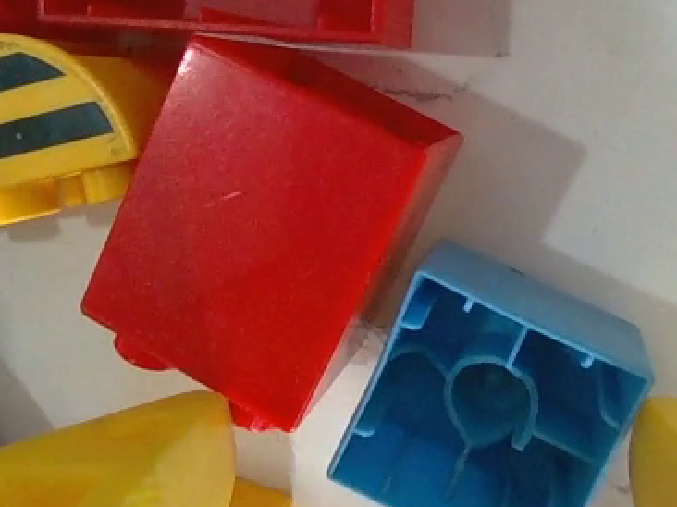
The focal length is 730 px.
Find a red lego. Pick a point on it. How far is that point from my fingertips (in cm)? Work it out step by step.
Where the fingertips would meet: at (433, 433), depth ≈ 9.3 cm
Red lego: at (287, 182), depth ≈ 8.4 cm
Ahead = object depth - fingertip depth = 8.4 - 9.3 = -0.9 cm
Right of the fingertips ≈ -1.7 cm
Down from the fingertips ≈ -3.3 cm
Total distance = sqrt(ahead^2 + right^2 + down^2) = sqrt((-0.9)^2 + (-1.7)^2 + (-3.3)^2) = 3.8 cm
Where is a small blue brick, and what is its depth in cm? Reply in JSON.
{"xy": [505, 395], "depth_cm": 10.2}
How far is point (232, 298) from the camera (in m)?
0.087
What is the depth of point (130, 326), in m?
0.090
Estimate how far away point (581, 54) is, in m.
0.107
